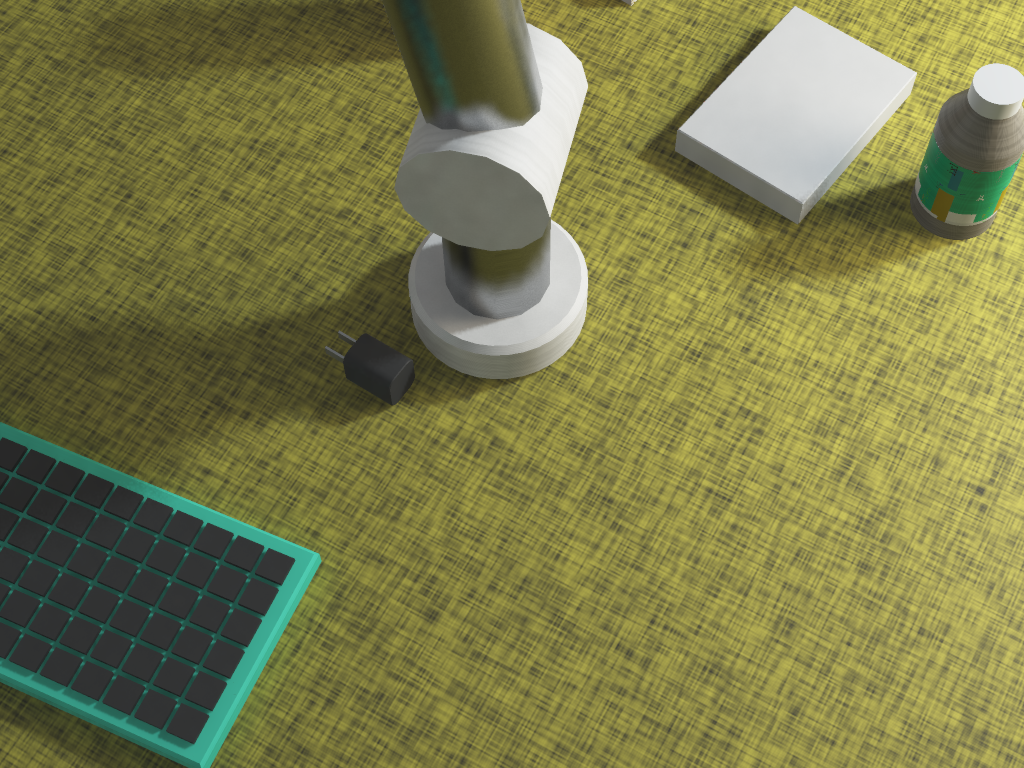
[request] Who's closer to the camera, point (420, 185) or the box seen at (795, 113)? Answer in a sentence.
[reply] Between point (420, 185) and the box seen at (795, 113), the one more in the foreground is point (420, 185).
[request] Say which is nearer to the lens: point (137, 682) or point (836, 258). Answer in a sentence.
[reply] Out of point (137, 682) and point (836, 258), closest to the camera is point (137, 682).
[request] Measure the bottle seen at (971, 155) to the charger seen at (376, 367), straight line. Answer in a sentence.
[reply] Between the bottle seen at (971, 155) and the charger seen at (376, 367), the distance is 362 mm.
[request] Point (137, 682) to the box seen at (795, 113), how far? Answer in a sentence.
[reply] The distance from point (137, 682) to the box seen at (795, 113) is 527 mm.
